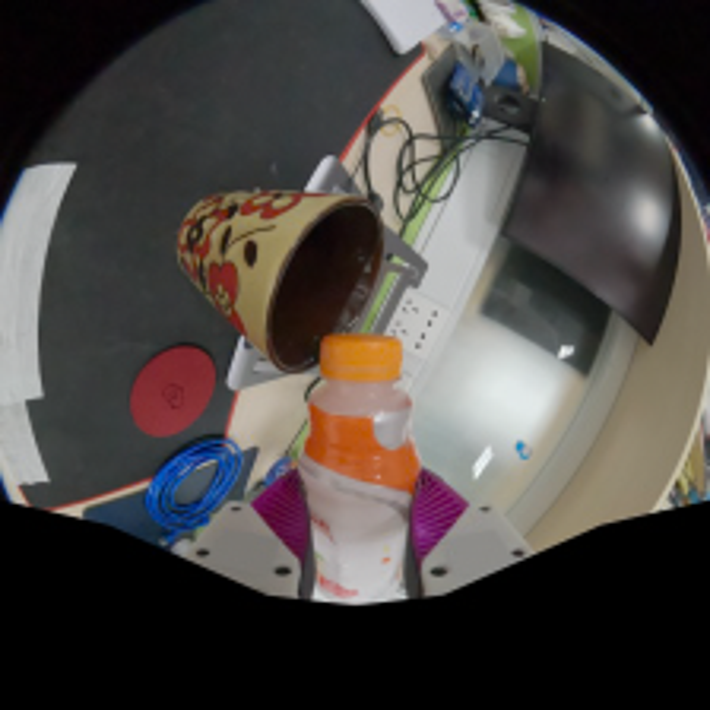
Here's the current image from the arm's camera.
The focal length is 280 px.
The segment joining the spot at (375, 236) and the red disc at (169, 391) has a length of 18.5 cm.
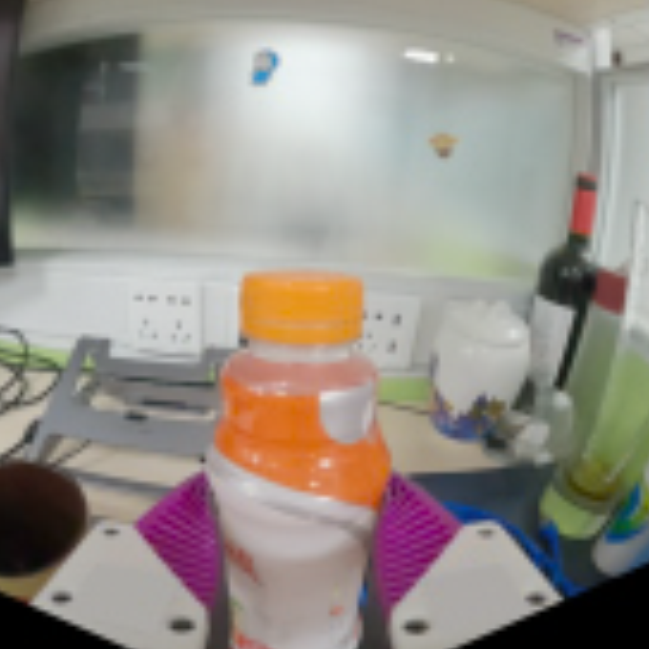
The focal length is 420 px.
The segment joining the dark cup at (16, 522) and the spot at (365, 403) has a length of 23.6 cm.
